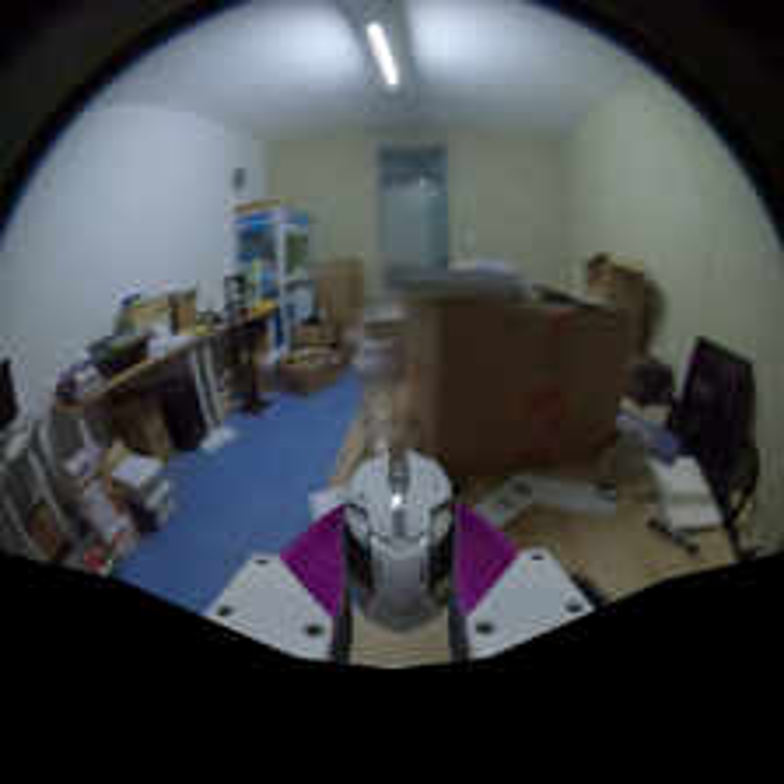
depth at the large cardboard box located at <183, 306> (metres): 1.91
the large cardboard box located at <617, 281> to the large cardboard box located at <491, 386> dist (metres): 2.00
